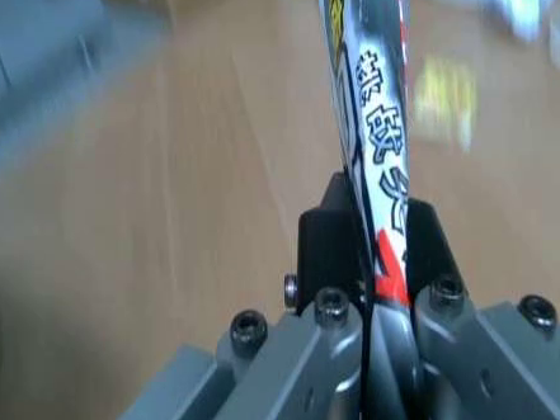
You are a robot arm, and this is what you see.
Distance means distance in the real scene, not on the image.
distance from pixel (173, 85) to pixel (207, 268) is roughly 42.0 centimetres
Judging by eye, pixel (182, 245) is 58.3 centimetres from the camera.
Of the pair pixel (183, 20) and pixel (525, 107), the one farther out is pixel (183, 20).
